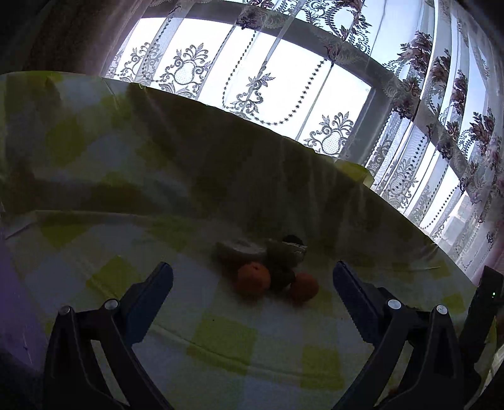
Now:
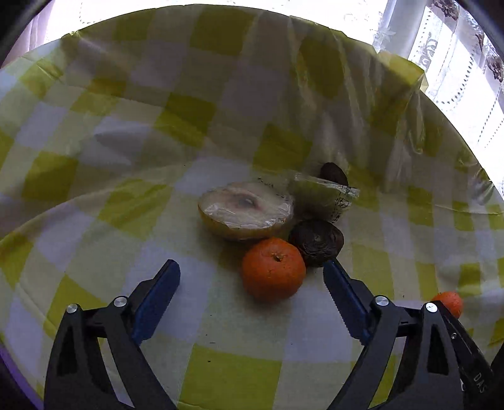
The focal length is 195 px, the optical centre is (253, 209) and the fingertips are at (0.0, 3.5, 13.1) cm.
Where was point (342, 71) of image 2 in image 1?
[309, 174]
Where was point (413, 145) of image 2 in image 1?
[357, 225]
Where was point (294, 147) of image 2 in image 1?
[270, 223]
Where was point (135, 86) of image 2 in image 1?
[179, 157]
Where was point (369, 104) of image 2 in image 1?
[324, 197]
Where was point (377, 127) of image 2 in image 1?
[329, 213]
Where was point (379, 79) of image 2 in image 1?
[333, 179]
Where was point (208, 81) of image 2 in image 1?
[226, 172]
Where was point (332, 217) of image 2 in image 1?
[290, 264]
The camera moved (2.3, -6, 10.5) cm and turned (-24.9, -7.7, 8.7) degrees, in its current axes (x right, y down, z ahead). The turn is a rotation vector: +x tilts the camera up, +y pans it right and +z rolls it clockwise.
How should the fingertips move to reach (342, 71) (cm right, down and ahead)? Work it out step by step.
In image 1: (309, 174)
Lens distortion: too large to triangulate
Estimated depth ≈ 15.1 cm
Right of the camera ≈ 9.5 cm
Down from the camera ≈ -14.6 cm
From the fingertips = (right, down, depth) - fingertips = (9.5, -14.6, 15.1) - (0.0, 3.5, 13.1) = (9.5, -18.1, 2.0) cm
Would the fingertips close on that exact spot? no
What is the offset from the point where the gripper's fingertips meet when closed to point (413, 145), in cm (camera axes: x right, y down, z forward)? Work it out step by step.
In image 1: (357, 225)
Lens distortion: too large to triangulate
Estimated depth ≈ 19.1 cm
Right of the camera ≈ 22.4 cm
Down from the camera ≈ -8.9 cm
From the fingertips = (right, down, depth) - fingertips = (22.4, -8.9, 19.1) - (0.0, 3.5, 13.1) = (22.4, -12.4, 6.0) cm
Would the fingertips close on that exact spot? no
